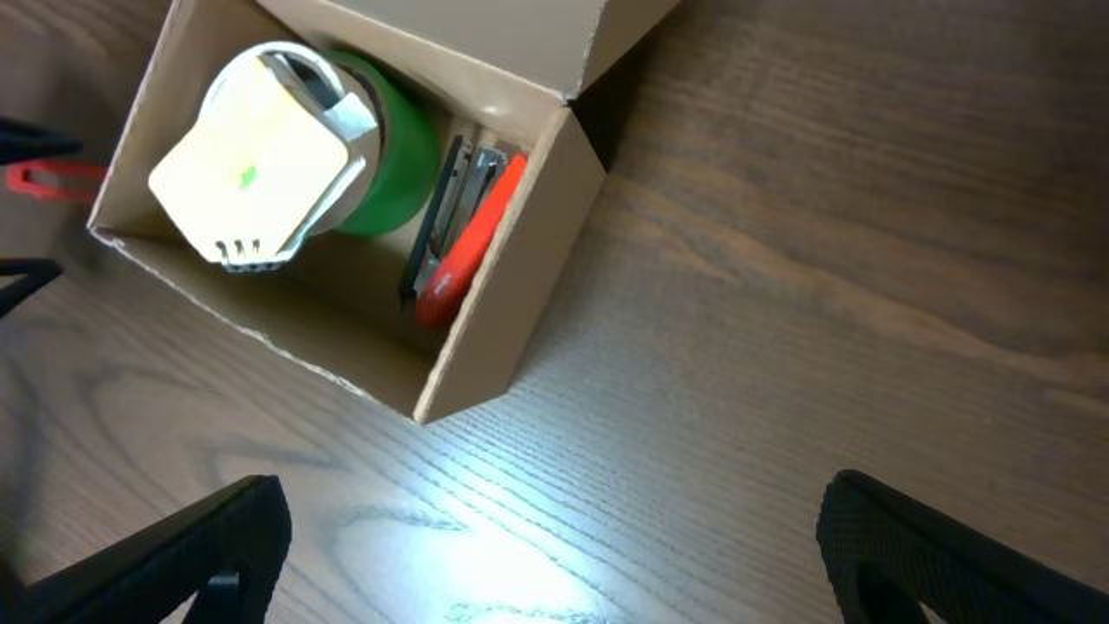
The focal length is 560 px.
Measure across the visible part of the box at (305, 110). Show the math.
Real size ≈ 20.5 cm
Edge pixels: (154, 48), (581, 225)
Size in the image = √((581 − 154)² + (225 − 48)²) = 462 px
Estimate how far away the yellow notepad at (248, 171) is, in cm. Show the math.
Real size ≈ 6.9 cm
Edge pixels: (191, 242), (301, 107)
Size in the image = √((301 − 191)² + (242 − 107)²) = 174 px
Distance = focal length × real size / size in the image = 560 × 6.9 / 174 = 22.2 cm
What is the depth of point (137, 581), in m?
0.064
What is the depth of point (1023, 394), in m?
0.251
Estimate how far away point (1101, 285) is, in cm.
24.5
